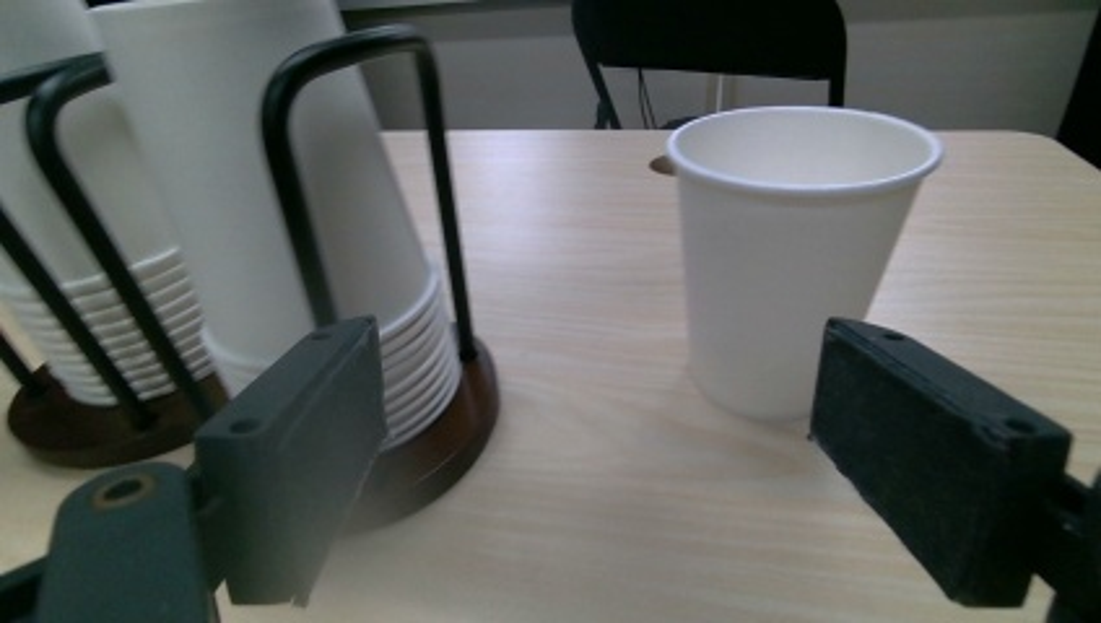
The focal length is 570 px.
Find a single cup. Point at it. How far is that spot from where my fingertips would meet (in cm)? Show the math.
Where the fingertips would meet: pixel (594, 343), depth ≈ 11.2 cm
Single cup: pixel (795, 260), depth ≈ 15.4 cm
Forward = object depth - fingertip depth = 15.4 - 11.2 = 4.2 cm
Right of the fingertips ≈ 5.9 cm
Down from the fingertips ≈ -2.0 cm
Distance = sqrt(forward^2 + right^2 + down^2) = sqrt(4.2^2 + 5.9^2 + (-2.0)^2) = 7.5 cm
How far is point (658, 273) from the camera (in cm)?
28.6
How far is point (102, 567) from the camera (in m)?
0.049
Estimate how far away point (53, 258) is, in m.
0.186
